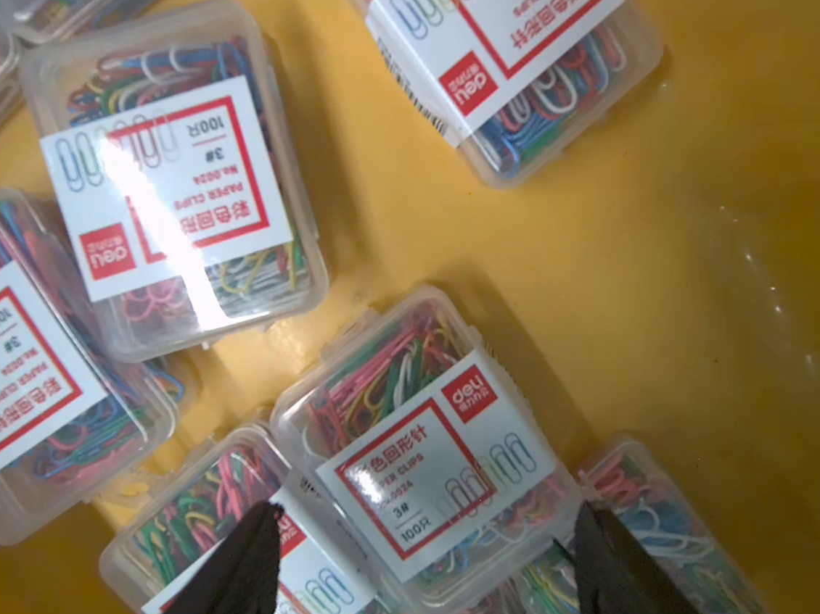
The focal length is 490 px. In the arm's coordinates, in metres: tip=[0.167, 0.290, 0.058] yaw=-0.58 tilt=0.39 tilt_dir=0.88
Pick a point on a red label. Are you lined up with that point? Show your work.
Red label: at (468, 390)
Where the gripper would land: (416, 467)
Offset right in the image: about 0.012 m
Offset up in the image: about 0.018 m
Image right, in the arm's axes = (cos(yaw), sin(yaw)) = (cos(-0.58), sin(-0.58)) = (0.836, -0.548)
Image up, in the arm's axes = (-sin(yaw), cos(yaw)) = (0.548, 0.836)
Move = offset right * image right + offset up * image up = 0.012 * (0.836, -0.548) + 0.018 * (0.548, 0.836) = (0.020, 0.008) m
Goal = tip + move = (0.167, 0.290) + (0.020, 0.008) = (0.187, 0.298) m
Distance to move = sqrt(0.020^2 + 0.008^2) = 0.022 m
Lined up (within 0.02 m)? 0.022 >= 0.02, so no
